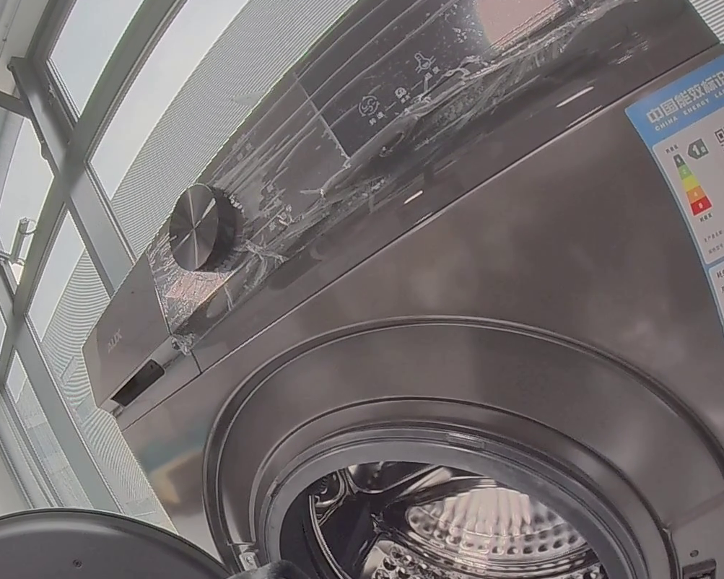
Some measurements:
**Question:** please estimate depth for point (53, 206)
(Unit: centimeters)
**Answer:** ~153.9 centimeters

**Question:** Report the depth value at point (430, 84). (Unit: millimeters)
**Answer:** ~174 millimeters

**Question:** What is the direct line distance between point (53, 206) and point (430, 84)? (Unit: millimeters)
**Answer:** ~2123 millimeters

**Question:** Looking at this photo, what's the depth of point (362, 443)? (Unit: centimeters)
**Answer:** ~22.8 centimeters

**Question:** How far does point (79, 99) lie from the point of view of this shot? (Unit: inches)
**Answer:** ~55.6 inches

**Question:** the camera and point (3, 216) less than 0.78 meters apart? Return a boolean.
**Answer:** false

